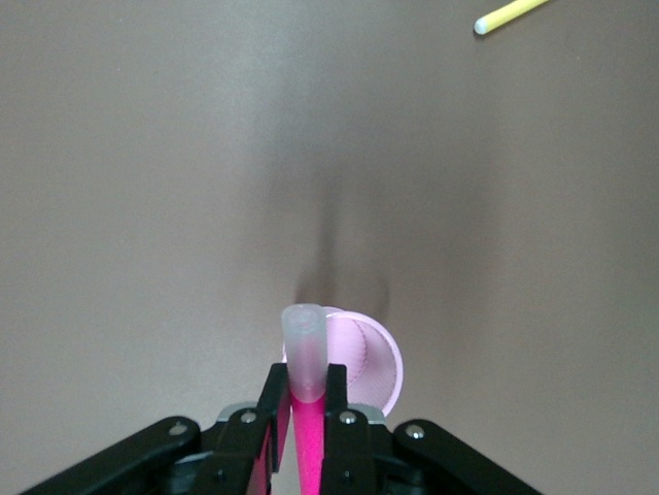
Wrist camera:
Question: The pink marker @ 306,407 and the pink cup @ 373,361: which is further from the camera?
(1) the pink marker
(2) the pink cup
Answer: 2

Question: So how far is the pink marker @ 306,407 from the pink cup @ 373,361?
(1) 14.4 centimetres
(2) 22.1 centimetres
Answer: 2

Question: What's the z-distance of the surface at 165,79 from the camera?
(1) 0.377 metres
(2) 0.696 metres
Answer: 1

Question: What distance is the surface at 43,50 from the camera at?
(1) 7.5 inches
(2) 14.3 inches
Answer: 2

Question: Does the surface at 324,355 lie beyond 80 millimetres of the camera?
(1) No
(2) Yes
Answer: 2

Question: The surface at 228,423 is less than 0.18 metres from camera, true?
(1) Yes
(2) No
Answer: 1

